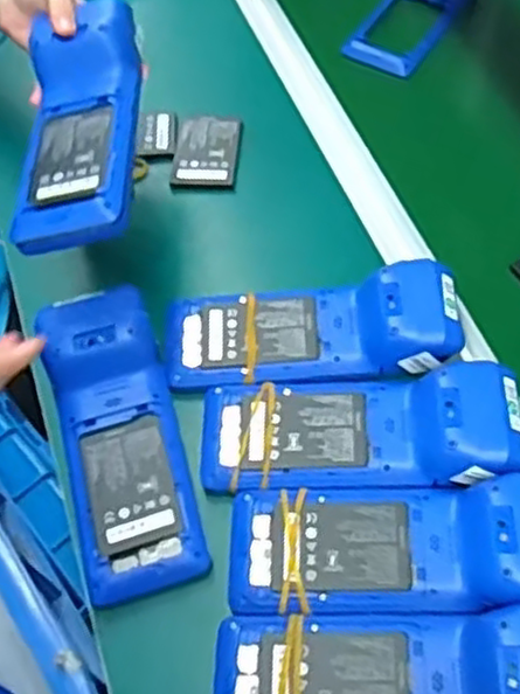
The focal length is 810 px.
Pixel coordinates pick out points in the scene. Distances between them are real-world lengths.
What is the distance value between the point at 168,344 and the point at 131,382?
0.152 feet

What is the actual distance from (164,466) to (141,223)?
24.5 cm

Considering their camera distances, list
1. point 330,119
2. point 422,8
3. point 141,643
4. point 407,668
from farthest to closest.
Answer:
point 422,8, point 330,119, point 141,643, point 407,668

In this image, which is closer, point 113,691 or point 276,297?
point 113,691

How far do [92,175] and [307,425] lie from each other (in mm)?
233

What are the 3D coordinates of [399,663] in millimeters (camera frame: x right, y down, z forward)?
(85, 191, 499)

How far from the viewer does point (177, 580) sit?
21.55 inches

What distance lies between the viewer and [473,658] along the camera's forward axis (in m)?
0.484

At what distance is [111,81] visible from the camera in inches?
24.35

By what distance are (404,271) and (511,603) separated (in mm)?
244

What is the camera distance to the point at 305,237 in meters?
0.688

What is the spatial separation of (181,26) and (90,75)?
27.3cm

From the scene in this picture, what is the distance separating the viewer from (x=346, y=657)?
50.6cm

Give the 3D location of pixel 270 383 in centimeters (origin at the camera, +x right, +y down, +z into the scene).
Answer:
(0.8, 2.7, 60.5)

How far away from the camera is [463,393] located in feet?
1.795

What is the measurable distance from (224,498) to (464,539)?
16.5 centimetres

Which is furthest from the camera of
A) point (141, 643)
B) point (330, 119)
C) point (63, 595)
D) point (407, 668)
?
point (330, 119)

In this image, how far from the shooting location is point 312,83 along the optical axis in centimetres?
78.4

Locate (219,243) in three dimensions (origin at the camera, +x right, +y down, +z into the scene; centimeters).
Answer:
(-3.5, -9.0, 70.2)

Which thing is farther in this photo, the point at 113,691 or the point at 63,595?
the point at 63,595

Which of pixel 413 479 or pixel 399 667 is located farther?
pixel 413 479

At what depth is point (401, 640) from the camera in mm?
506

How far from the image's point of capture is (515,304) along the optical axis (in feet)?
2.129
